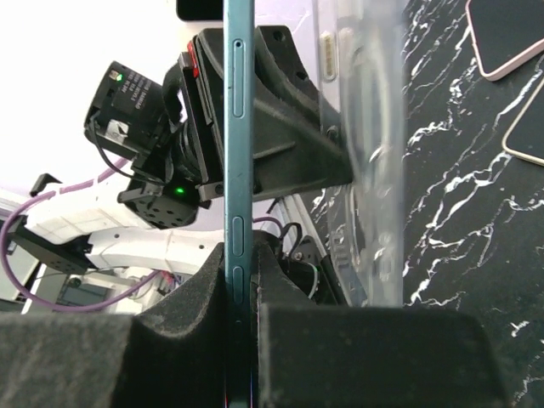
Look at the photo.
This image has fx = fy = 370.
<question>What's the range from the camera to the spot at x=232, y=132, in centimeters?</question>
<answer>10.3 centimeters or so.</answer>
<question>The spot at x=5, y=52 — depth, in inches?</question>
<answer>Roughly 23.9 inches.</answer>
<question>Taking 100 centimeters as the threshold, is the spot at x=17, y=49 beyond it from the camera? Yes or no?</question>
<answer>no</answer>
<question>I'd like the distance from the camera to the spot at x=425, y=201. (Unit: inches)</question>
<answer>Around 16.6 inches.</answer>
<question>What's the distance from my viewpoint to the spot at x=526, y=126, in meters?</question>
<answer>0.335 meters or so.</answer>
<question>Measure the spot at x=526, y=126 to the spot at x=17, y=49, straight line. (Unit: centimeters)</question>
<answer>73.8 centimeters</answer>
